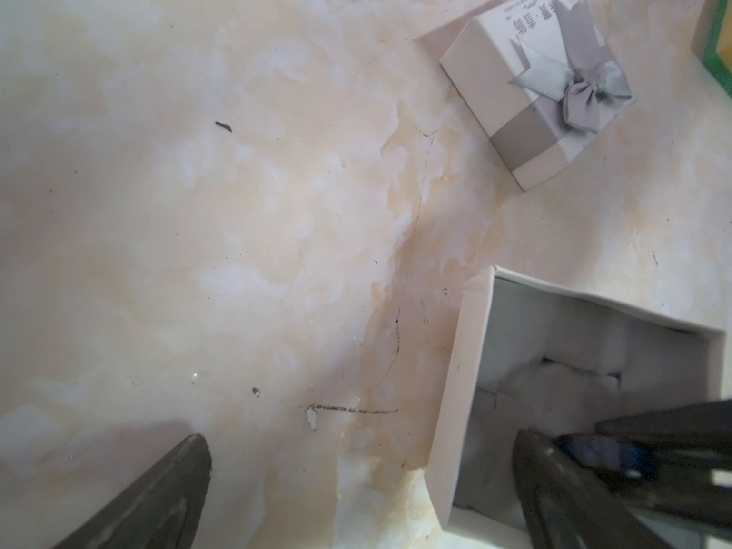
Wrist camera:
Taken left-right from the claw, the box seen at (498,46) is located 6.1 cm right.
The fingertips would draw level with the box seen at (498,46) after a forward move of 10.3 cm.
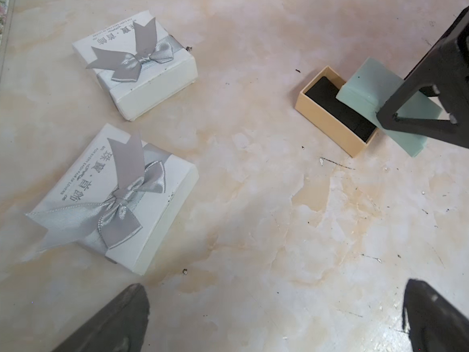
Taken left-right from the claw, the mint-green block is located 8.7 cm right.
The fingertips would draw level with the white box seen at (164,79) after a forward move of 17.1 cm.
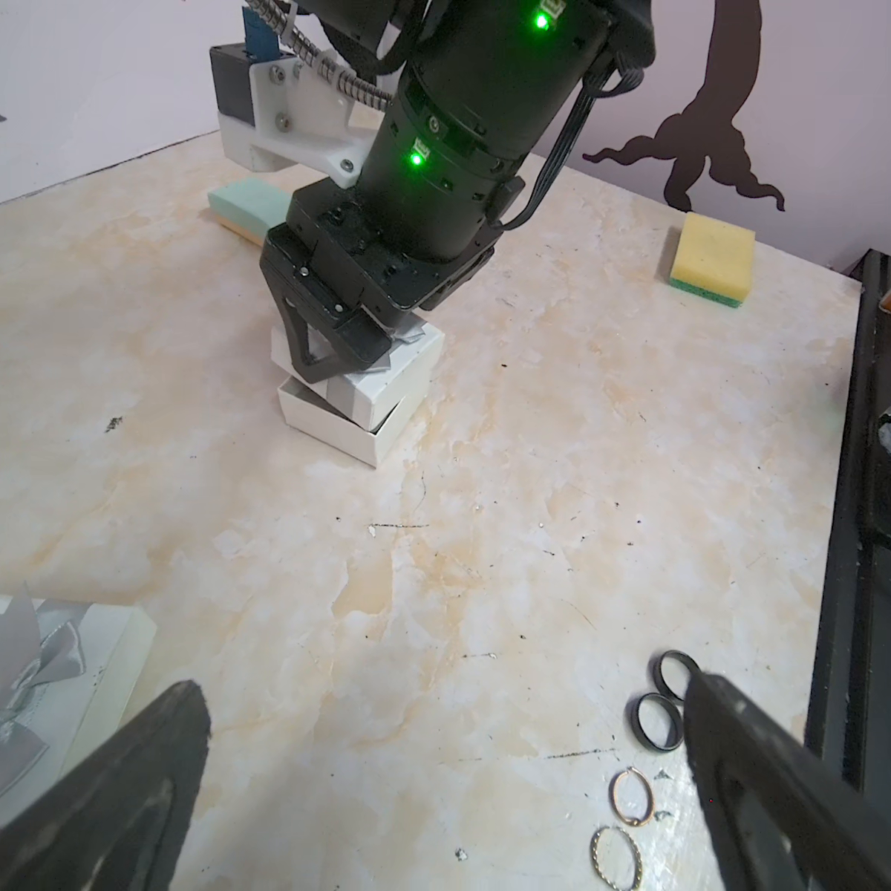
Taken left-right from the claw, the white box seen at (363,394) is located 4.3 cm left.
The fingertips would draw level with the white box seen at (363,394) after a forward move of 18.9 cm.
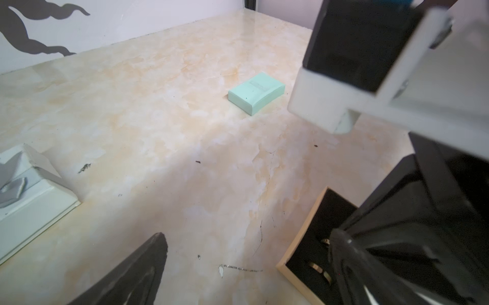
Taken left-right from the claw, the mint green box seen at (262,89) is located 2.4 cm right.
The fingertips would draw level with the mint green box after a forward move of 21.1 cm.
